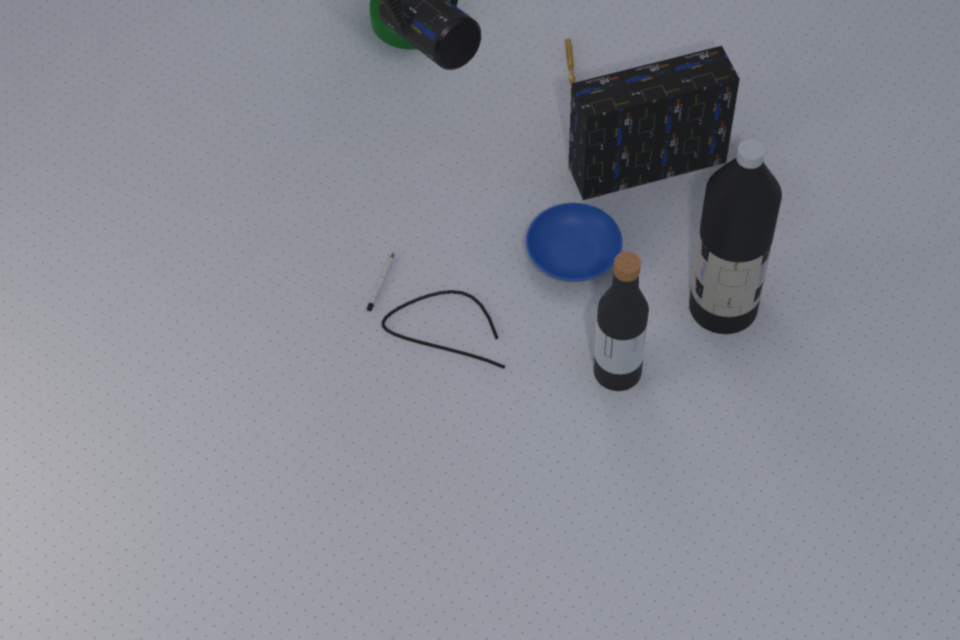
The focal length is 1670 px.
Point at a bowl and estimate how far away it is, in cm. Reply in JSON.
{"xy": [573, 241], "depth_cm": 218.0}
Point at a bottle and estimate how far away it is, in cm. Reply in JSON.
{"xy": [734, 241], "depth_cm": 193.9}
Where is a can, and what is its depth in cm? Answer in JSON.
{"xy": [438, 31], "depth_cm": 188.0}
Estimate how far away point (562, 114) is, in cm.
230.6
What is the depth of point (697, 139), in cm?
218.9
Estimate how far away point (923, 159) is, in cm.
224.9
